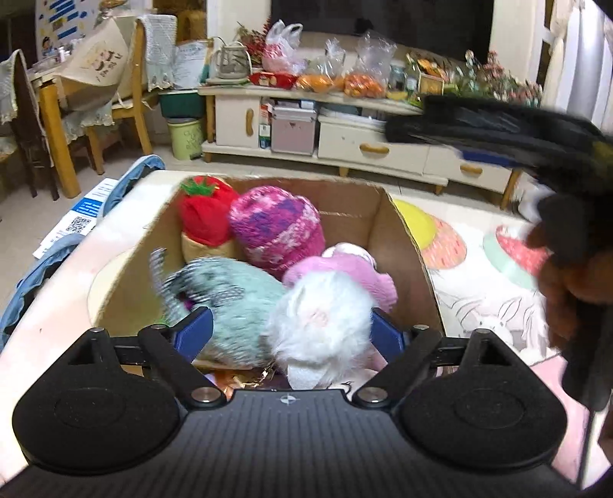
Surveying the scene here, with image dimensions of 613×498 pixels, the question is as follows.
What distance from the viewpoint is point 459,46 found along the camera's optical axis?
1008mm

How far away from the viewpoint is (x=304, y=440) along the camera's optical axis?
0.164 feet

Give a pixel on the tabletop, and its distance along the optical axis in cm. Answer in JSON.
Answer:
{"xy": [479, 276], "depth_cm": 32.8}

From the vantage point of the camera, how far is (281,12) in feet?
3.436

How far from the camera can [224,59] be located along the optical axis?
3.775ft

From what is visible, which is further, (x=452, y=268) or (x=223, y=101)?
(x=223, y=101)

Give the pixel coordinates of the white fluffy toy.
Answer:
(326,326)

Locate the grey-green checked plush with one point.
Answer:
[230, 291]

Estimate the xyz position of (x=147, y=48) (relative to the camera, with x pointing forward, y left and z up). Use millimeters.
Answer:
(916, 636, 877)

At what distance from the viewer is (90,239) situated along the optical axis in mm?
287

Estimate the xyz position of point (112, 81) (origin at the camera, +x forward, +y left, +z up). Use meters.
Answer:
(0.940, 0.807, 0.752)

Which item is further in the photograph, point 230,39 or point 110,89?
point 230,39

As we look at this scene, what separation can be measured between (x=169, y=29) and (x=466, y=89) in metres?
1.488

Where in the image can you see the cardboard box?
[406, 245]

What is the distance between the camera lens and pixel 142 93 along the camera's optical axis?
1105 mm

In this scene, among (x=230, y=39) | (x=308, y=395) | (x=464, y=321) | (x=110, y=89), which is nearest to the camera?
(x=308, y=395)

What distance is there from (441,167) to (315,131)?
61.4 cm

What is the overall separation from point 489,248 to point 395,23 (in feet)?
4.139

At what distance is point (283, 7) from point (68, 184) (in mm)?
1310

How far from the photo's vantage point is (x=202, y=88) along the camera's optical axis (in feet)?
3.826

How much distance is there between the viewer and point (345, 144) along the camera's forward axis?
1.238m
